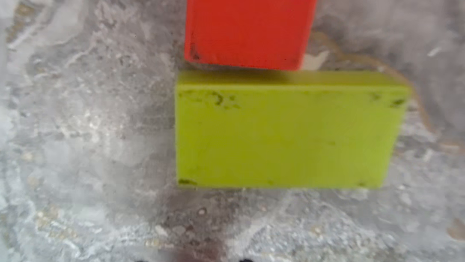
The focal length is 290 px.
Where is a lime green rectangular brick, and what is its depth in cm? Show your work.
Location: (267, 130)
Opposite edges: (176, 129), (398, 129)
Size in pixels = 398 − 176 = 222 px
True size ≈ 6.1 cm
Depth = focal length × true size / size in pixels = 290 × 6.1 / 222 = 8.0 cm
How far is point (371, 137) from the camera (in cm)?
7.9
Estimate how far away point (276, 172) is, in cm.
8.4
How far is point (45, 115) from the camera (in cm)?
9.4
